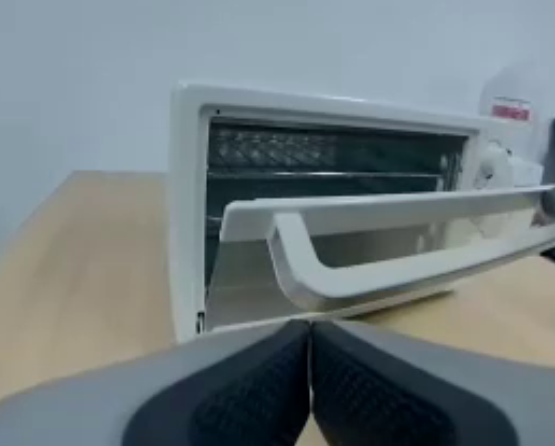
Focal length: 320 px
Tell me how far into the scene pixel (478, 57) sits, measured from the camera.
~53.1 inches

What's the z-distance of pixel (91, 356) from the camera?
~12.5 inches

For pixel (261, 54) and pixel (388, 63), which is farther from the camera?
pixel (388, 63)

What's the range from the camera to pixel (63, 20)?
~32.1 inches

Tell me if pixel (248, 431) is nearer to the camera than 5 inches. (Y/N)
Y

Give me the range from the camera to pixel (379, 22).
~44.5 inches

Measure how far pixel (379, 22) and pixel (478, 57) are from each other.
~26.1 inches

